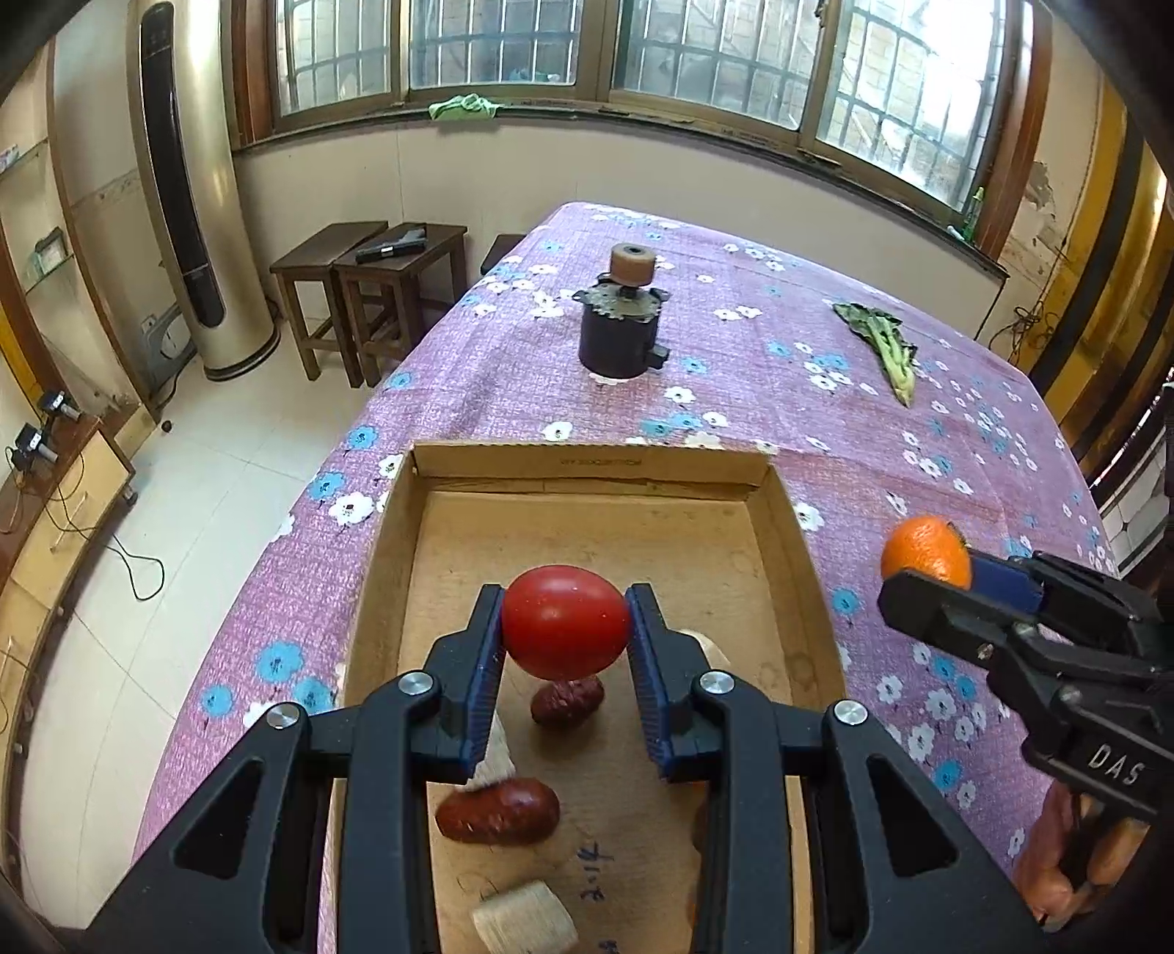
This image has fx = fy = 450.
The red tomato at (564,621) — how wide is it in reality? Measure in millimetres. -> My estimate is 29 millimetres.
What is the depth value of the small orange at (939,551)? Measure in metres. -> 0.124 metres or so.
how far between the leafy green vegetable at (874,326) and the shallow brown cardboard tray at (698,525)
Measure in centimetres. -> Approximately 34.9 centimetres.
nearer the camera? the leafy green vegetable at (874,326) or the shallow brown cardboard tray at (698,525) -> The shallow brown cardboard tray is closest.
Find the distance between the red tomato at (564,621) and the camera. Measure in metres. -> I'd estimate 0.092 metres.
